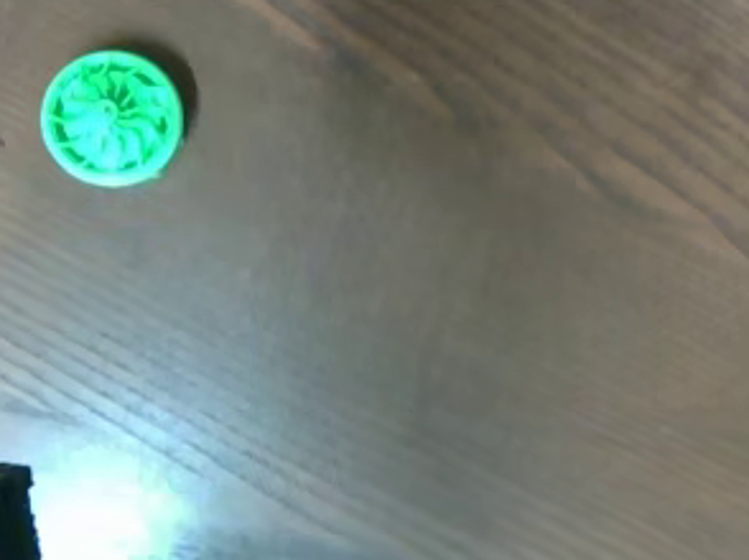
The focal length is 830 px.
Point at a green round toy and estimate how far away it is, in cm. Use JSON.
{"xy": [110, 115], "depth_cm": 31.5}
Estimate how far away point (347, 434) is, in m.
0.35
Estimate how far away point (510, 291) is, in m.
0.36
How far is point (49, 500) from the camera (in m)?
0.33
